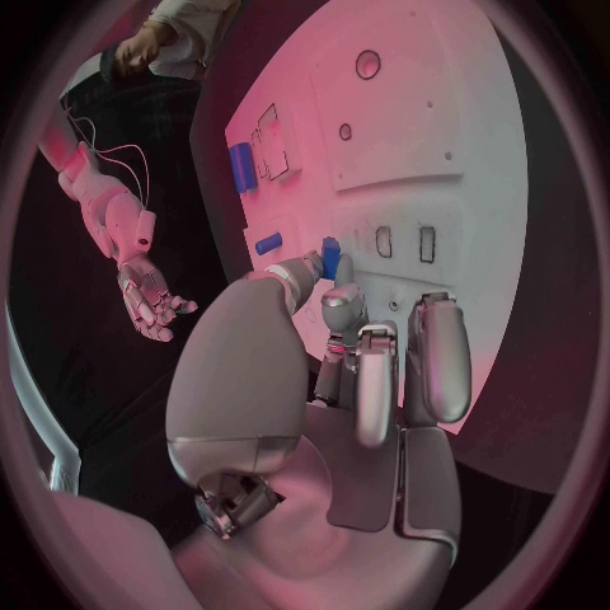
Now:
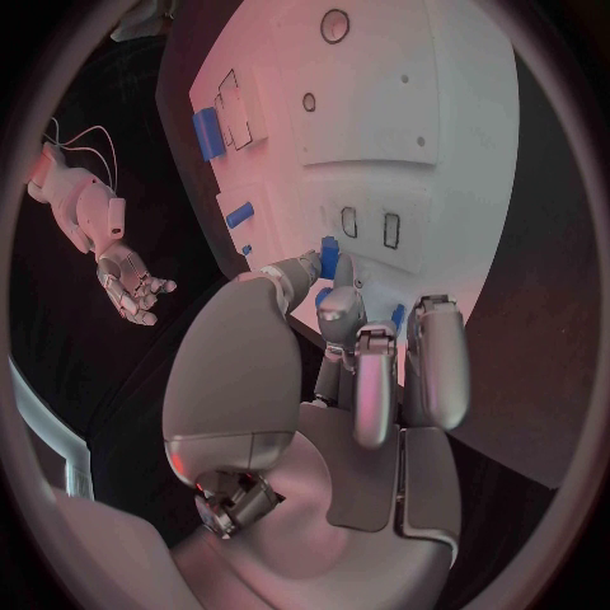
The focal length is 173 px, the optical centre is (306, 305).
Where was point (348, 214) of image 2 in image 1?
[383, 234]
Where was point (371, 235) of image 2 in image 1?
[407, 253]
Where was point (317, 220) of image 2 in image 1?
[350, 245]
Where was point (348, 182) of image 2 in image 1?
[383, 203]
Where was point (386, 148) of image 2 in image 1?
[418, 165]
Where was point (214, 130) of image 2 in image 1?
[247, 162]
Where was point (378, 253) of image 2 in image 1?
[414, 270]
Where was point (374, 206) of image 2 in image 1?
[409, 222]
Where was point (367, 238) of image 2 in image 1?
[403, 256]
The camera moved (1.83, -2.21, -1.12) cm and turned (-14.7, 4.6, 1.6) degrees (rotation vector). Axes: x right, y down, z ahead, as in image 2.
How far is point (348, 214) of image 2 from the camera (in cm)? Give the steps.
In image 1: (383, 234)
Lens distortion: too large to triangulate
Depth by eye: about 13.0 cm
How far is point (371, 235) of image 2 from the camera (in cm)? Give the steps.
In image 1: (407, 253)
Lens distortion: too large to triangulate
Depth by eye: about 12.7 cm
